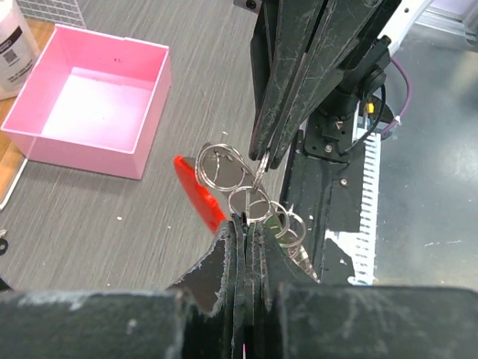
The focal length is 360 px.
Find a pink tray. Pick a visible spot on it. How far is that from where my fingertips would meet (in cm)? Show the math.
Where the fingertips would meet: pixel (246, 229), depth ≈ 14.9 cm
Pink tray: pixel (86, 110), depth ≈ 49.7 cm
Ahead = object depth - fingertip depth = 49.7 - 14.9 = 34.8 cm
Right of the fingertips ≈ -23.1 cm
Down from the fingertips ≈ -12.2 cm
Distance = √(ahead² + right² + down²) = √(34.8² + (-23.1)² + (-12.2)²) = 43.5 cm
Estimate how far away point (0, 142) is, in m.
0.450
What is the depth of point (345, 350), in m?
0.031
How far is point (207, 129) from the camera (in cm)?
51.6
